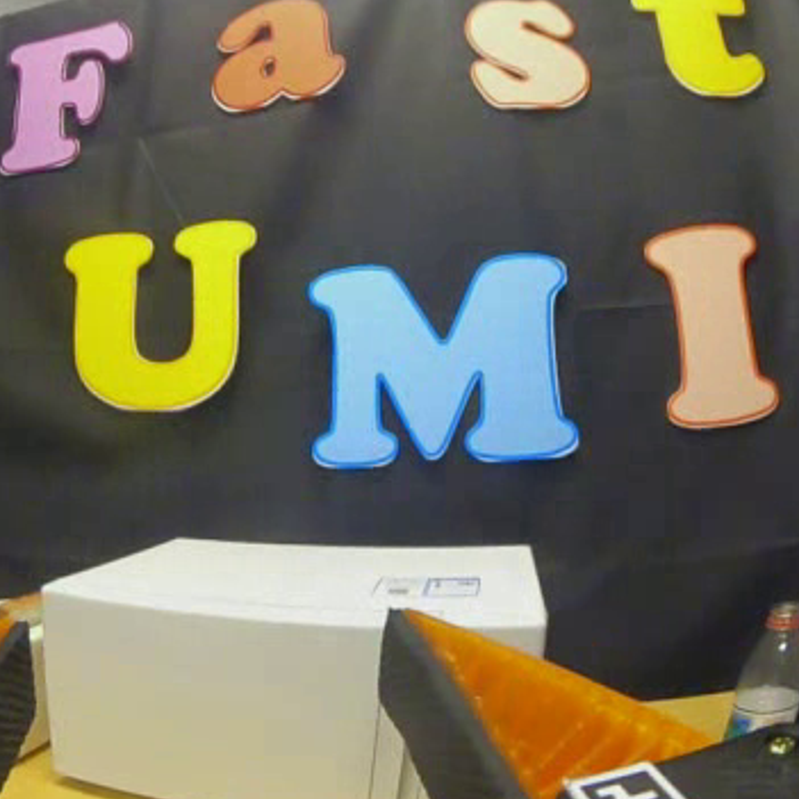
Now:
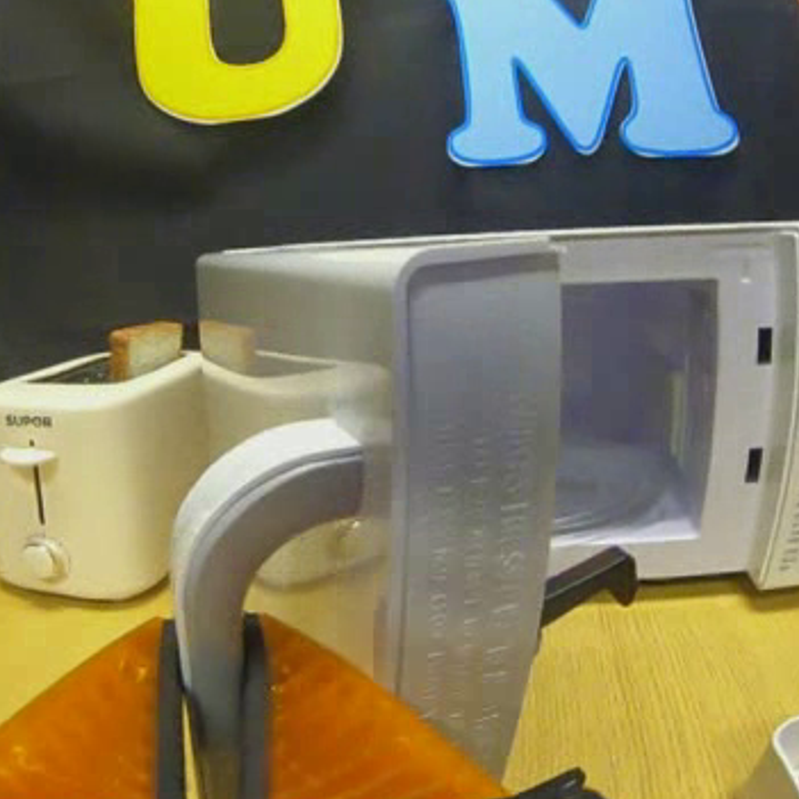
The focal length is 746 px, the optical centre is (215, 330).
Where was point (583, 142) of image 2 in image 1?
[431, 450]
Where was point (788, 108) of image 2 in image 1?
[640, 403]
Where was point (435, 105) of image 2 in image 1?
[308, 412]
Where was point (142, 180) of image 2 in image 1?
[75, 446]
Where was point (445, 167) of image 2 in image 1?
[311, 466]
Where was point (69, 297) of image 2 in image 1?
[12, 532]
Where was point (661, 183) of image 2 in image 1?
[499, 483]
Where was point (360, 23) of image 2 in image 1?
[257, 330]
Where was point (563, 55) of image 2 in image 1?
[423, 370]
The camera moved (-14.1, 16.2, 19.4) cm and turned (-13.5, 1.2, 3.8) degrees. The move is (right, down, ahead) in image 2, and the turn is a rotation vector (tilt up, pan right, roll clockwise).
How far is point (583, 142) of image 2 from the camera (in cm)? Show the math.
Match in image 1: (431, 450)
Lens distortion: too large to triangulate
Depth: about 70.3 cm
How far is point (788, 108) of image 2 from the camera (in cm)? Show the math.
Match in image 1: (640, 403)
Lens distortion: too large to triangulate
Depth: about 61.5 cm
